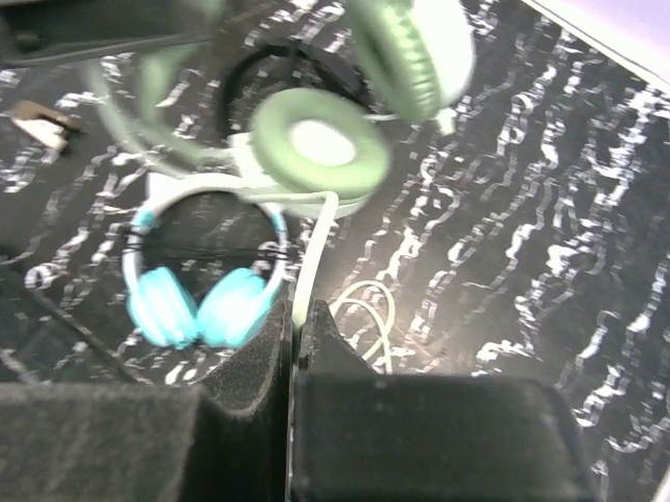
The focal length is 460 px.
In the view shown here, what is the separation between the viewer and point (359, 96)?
52.6 centimetres

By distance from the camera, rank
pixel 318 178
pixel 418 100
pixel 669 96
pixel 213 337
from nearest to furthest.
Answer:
pixel 418 100 → pixel 318 178 → pixel 213 337 → pixel 669 96

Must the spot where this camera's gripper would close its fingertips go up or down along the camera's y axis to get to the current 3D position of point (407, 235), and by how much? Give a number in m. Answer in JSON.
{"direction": "up", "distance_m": 0.038}

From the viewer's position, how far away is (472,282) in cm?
55.5

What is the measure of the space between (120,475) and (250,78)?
24.27 inches

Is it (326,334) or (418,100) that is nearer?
(326,334)

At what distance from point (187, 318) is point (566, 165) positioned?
0.505m

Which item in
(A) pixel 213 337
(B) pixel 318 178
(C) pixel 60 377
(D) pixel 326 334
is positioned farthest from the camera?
(C) pixel 60 377

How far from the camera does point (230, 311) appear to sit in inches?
18.04

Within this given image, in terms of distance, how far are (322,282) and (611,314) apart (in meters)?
0.356

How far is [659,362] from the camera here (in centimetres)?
54.9

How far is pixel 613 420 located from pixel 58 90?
794mm

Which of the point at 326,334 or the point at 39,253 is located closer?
the point at 326,334

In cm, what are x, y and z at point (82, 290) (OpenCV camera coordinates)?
(-29.7, 4.6, 52.3)

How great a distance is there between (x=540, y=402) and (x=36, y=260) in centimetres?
61.6

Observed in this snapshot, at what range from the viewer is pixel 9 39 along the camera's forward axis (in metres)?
0.172

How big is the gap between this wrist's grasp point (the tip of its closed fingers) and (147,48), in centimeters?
12.9

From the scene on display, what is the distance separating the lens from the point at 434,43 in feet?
0.802

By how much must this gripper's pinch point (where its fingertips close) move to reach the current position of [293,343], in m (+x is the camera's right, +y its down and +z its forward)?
(0.001, 0.003, -0.040)

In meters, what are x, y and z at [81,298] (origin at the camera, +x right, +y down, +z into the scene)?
(-0.297, 0.056, 0.521)

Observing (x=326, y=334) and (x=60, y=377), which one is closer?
(x=326, y=334)

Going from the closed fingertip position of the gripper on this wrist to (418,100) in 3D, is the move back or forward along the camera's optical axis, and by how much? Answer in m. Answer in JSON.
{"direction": "forward", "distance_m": 0.116}

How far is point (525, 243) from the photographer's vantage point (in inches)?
22.40

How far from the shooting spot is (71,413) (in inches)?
1.29

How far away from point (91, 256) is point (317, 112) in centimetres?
36.1

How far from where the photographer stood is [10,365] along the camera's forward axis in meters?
0.500

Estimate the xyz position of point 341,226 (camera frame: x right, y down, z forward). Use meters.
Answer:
(0.008, -0.030, 0.558)
